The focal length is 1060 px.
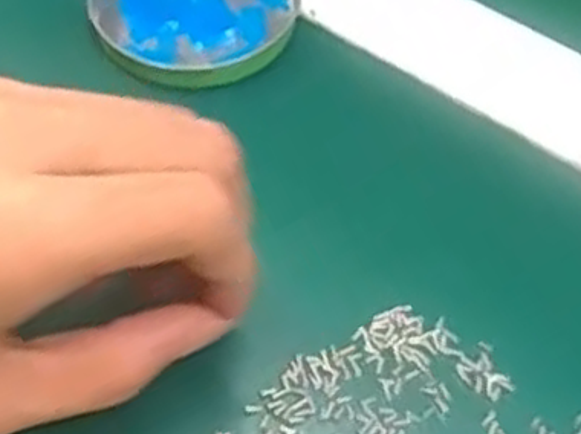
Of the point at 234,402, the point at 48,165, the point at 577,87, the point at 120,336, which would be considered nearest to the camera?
the point at 48,165

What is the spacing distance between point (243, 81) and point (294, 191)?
0.139 ft

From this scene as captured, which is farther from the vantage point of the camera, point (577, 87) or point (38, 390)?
point (577, 87)

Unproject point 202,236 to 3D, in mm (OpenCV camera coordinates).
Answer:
(-18, 4, 214)

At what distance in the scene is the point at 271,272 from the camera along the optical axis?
0.950ft

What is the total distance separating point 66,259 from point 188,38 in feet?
0.486

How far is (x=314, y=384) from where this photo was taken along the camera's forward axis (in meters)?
0.269

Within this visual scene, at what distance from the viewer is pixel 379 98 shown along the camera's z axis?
0.326m

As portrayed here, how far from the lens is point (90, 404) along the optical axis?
0.231 meters

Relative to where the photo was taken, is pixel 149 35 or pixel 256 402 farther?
pixel 149 35

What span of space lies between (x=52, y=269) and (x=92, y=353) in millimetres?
32

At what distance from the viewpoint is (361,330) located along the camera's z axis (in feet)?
0.911

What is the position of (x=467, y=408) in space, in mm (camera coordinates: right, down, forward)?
(43, 47, 268)

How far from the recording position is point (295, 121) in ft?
1.055

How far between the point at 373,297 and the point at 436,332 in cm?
1.8

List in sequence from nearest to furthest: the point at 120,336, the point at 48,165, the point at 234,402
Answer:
1. the point at 48,165
2. the point at 120,336
3. the point at 234,402

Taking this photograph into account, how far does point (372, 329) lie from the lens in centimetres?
27.8

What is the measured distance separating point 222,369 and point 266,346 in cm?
1.3

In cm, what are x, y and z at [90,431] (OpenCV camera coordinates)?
(-5.0, 5.4, 26.2)

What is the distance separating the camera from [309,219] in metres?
0.301

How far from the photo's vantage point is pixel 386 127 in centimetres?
32.0

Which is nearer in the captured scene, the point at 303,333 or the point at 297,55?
the point at 303,333

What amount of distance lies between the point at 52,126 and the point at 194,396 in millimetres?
86
